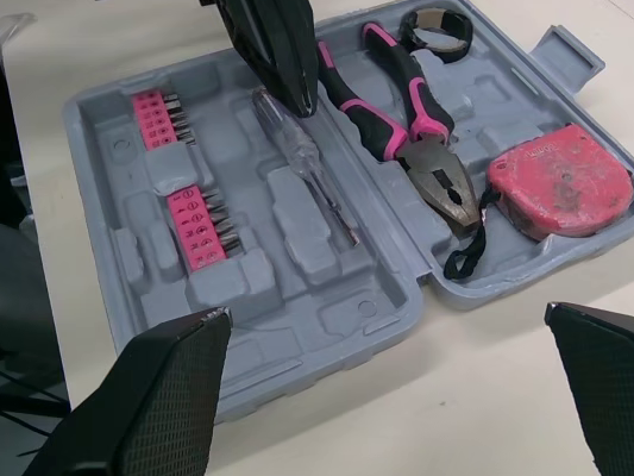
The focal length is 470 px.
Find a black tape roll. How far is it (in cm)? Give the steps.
Position in the image: (435, 19)
Endpoints: (403, 23), (470, 43)
Size in pixels = √((470 − 403)² + (43 − 23)²) = 70 px
Real size ≈ 4.3 cm
Distance from the camera = focal length × real size ÷ size in pixels = 470 × 4.3 ÷ 70 = 28.9 cm
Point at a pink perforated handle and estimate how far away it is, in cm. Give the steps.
Position in the image: (203, 250)
Endpoints: (179, 234), (211, 221)
Size in pixels = √((211 − 179)² + (234 − 221)²) = 35 px
Real size ≈ 1.5 cm
Distance from the camera = focal length × real size ÷ size in pixels = 470 × 1.5 ÷ 35 = 20.1 cm
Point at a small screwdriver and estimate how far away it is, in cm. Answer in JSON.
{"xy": [299, 149], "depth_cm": 23.8}
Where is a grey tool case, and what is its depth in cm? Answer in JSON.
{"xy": [320, 304], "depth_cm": 20.5}
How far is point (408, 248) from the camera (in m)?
0.205
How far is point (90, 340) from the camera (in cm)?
20.0
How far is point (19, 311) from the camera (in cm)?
34.1
